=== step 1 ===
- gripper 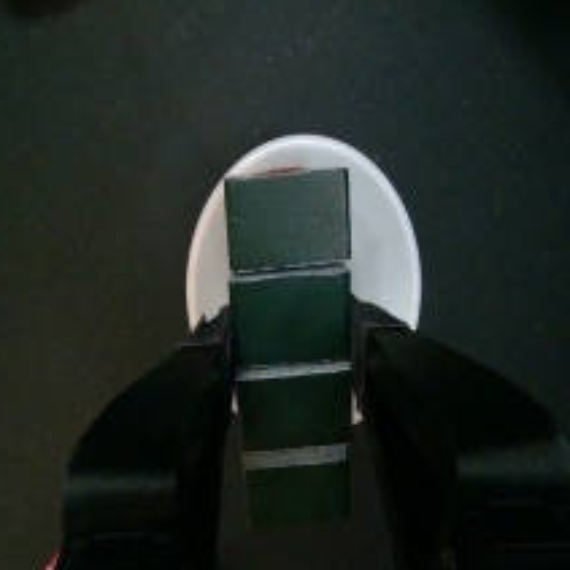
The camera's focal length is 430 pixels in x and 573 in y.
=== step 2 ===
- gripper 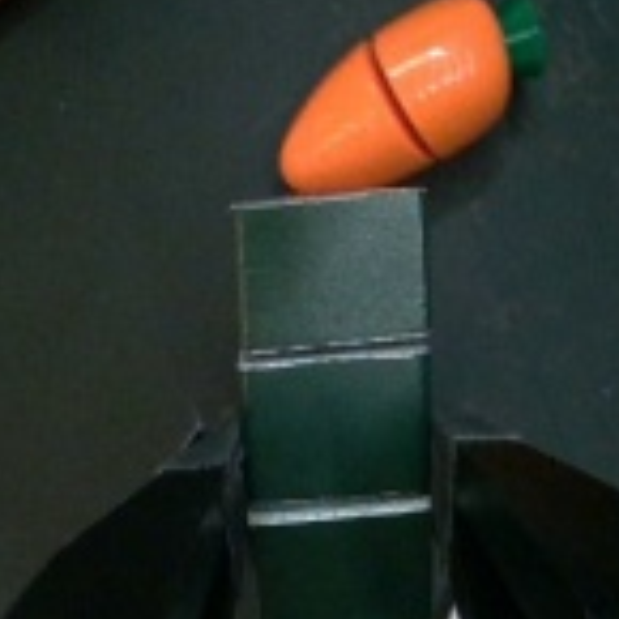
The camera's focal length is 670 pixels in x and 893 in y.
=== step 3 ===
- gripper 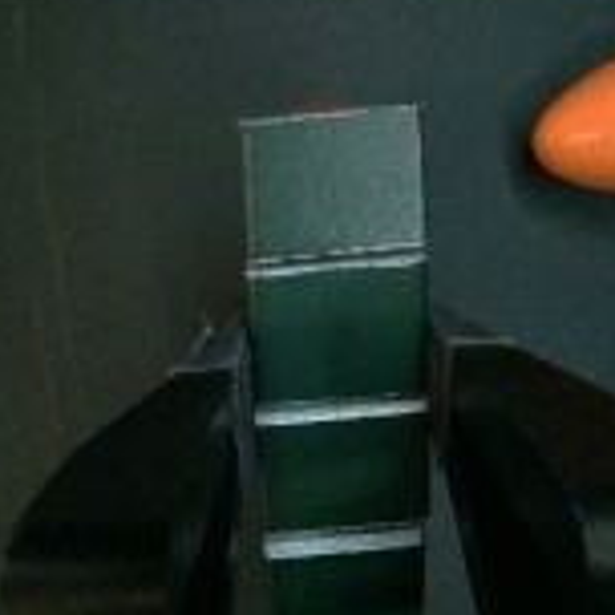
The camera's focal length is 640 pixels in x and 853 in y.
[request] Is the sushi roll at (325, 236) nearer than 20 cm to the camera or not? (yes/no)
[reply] yes
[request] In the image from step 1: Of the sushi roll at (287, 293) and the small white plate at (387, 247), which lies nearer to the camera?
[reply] the sushi roll
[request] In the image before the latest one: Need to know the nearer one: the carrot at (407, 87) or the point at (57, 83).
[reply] the carrot at (407, 87)
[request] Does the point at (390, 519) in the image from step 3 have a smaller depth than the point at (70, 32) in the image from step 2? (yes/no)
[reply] yes
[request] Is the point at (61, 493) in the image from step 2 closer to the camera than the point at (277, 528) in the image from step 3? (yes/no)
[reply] no
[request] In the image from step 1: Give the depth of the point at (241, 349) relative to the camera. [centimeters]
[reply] roughly 11.5 cm
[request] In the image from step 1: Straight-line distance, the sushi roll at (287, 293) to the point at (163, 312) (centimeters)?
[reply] roughly 8.9 cm
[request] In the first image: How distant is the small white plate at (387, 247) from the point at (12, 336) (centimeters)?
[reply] roughly 16.6 cm
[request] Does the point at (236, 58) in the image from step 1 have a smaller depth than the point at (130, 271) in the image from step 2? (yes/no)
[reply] yes
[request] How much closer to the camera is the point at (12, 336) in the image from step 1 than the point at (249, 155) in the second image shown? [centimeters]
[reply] 4.7 cm
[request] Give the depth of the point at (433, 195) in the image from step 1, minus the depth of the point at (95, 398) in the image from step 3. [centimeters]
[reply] -3.8 cm
